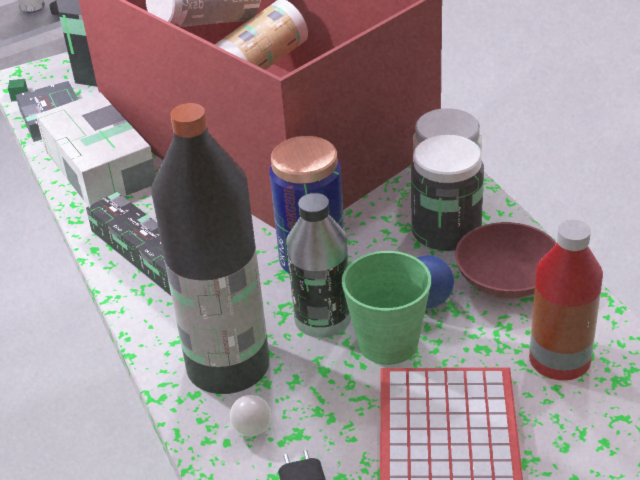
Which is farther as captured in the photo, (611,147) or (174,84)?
(611,147)

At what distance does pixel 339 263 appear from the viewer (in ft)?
3.700

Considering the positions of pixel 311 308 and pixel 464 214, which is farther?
pixel 464 214

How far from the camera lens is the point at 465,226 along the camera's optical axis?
4.110 feet

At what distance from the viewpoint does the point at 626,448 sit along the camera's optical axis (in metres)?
1.044

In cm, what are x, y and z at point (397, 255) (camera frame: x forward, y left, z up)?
(114.3, -8.0, -1.6)

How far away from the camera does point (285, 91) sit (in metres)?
1.180

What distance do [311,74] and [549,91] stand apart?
167.1 cm

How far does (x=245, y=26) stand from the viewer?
144.3cm

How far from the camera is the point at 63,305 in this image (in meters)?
2.251

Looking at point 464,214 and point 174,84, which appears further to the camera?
point 174,84

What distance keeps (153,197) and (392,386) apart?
11.97 inches

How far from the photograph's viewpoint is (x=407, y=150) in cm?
139.2

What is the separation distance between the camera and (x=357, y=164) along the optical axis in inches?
52.31

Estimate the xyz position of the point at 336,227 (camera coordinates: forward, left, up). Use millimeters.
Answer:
(1122, -17, 13)

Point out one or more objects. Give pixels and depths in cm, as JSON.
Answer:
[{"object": "ball", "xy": [250, 415], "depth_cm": 105.7}, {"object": "bowl", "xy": [503, 258], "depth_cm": 125.6}]

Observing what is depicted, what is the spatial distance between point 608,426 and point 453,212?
29.8 centimetres

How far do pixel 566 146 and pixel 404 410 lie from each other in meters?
1.620
